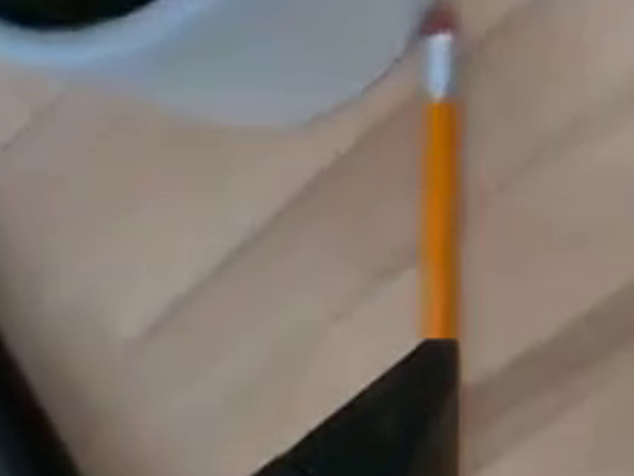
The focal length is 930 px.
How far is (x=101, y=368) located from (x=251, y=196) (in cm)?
5.6

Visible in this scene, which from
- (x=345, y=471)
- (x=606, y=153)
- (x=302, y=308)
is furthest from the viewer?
(x=302, y=308)

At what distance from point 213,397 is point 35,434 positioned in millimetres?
43

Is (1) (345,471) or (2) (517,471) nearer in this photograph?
(1) (345,471)

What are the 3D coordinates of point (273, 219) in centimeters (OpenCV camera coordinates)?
(-0.9, -0.4, 21.8)

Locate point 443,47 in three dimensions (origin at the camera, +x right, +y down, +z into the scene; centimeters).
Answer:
(2.8, -4.2, 20.2)

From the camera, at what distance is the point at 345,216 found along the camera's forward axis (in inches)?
8.30

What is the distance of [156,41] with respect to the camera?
0.149 meters

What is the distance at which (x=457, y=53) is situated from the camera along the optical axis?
0.202m

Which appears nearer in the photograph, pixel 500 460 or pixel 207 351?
pixel 500 460

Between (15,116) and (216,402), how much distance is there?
0.089m

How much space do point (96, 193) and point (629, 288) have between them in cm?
12.9

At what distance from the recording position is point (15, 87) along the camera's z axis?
246 mm

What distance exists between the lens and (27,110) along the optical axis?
0.801 feet

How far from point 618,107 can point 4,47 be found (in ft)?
0.381

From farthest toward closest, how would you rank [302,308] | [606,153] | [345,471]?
[302,308]
[606,153]
[345,471]

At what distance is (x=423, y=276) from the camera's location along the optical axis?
0.203 metres

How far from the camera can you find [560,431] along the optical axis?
0.191m

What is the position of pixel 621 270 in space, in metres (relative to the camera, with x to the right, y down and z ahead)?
(0.063, 0.007, 0.187)

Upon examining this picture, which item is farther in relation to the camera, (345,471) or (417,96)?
(417,96)

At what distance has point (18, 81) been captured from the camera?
246mm

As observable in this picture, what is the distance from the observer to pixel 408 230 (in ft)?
0.672
